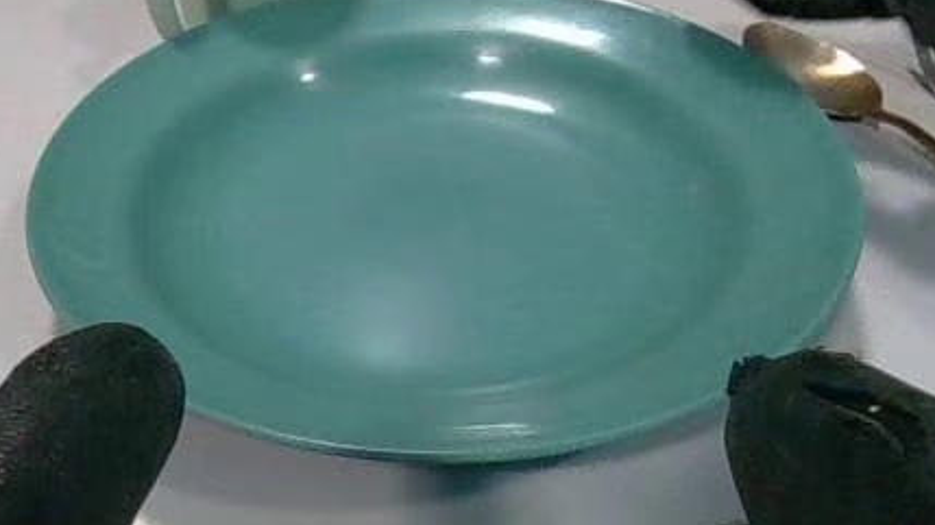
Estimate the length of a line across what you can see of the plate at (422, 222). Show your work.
Physical size ~ 21.8 cm
Opposite edges: (29, 222), (861, 222)
Apparent size = 861 - 29 = 832 px
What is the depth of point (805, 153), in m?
0.252
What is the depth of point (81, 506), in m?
0.074
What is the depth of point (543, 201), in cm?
28.1
